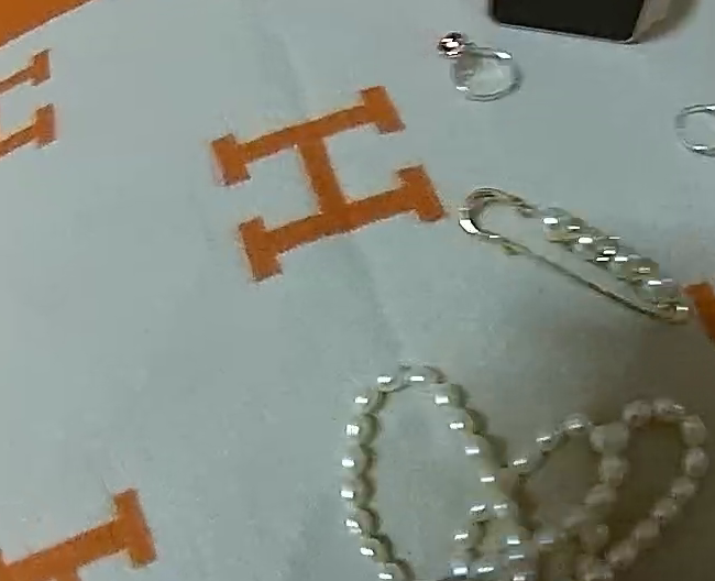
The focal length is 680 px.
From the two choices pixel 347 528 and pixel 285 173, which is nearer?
pixel 347 528

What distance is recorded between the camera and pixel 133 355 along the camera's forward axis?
149mm

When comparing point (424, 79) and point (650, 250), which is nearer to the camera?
point (650, 250)

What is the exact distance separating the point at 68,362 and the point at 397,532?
3.41 inches

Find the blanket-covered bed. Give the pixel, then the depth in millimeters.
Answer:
(79, 316), 155 millimeters

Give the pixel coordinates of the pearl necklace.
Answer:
(519, 492)

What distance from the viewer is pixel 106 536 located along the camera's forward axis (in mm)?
133

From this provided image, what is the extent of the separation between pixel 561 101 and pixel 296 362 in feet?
0.31

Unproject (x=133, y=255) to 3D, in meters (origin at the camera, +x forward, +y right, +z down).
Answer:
(0.160, -0.055, -0.010)

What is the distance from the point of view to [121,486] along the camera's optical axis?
13.7 centimetres

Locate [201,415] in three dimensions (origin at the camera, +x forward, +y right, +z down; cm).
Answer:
(14.1, -3.4, 2.5)

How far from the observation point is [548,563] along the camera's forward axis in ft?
0.39

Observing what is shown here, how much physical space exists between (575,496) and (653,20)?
0.14 m

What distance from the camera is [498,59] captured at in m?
0.17

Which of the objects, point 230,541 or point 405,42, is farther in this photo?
point 405,42

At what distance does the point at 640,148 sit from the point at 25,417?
0.16 meters

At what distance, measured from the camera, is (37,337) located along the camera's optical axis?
0.15 meters

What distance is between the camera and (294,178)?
163 mm

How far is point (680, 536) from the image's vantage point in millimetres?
119
